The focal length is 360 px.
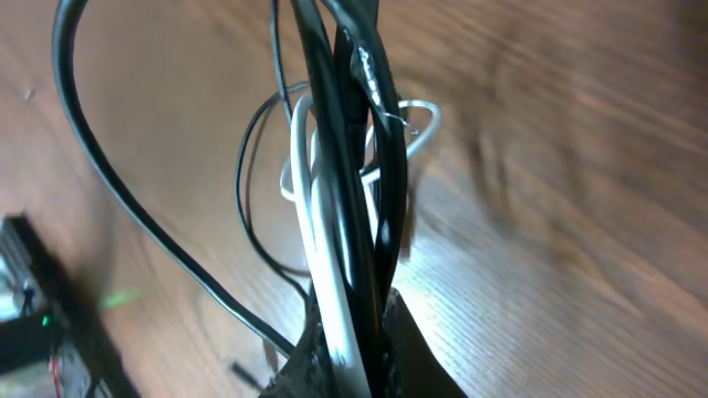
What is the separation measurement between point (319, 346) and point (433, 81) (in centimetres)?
20.1

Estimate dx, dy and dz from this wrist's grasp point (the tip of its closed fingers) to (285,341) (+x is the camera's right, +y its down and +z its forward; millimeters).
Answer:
(-52, 83, 197)

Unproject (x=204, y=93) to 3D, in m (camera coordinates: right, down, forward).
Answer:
(-0.136, -0.096, 0.332)

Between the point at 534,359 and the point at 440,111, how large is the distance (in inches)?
6.20

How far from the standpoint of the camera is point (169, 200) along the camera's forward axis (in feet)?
1.18

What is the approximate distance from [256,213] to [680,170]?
275 mm

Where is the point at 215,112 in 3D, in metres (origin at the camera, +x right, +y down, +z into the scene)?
(-0.123, -0.077, 0.325)

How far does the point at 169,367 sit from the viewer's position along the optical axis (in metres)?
0.37

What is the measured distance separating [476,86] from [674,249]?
131 mm

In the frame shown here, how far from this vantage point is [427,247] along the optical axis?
9.19 inches

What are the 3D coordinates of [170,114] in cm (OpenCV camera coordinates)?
(-17.9, -8.3, 35.6)

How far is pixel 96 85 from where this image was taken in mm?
421

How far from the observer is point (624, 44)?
18.1 cm

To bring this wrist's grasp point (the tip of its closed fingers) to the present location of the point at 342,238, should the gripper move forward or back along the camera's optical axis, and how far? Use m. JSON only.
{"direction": "back", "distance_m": 0.023}

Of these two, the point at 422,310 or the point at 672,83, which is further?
the point at 422,310

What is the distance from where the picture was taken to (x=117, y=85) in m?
0.40

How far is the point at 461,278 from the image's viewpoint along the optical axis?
0.22 metres

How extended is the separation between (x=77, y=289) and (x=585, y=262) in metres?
0.55

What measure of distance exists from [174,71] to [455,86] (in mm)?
278

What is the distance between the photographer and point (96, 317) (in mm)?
435

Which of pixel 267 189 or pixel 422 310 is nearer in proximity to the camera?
pixel 422 310

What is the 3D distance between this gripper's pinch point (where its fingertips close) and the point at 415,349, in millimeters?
34

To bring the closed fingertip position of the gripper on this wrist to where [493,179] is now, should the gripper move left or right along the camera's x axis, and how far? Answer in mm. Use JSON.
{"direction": "right", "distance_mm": 85}

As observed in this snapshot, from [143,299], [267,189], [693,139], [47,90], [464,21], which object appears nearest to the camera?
[693,139]

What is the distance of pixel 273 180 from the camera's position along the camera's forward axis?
0.29 meters

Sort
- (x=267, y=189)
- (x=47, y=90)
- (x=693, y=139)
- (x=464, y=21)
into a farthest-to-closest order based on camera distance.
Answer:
(x=47, y=90), (x=267, y=189), (x=464, y=21), (x=693, y=139)
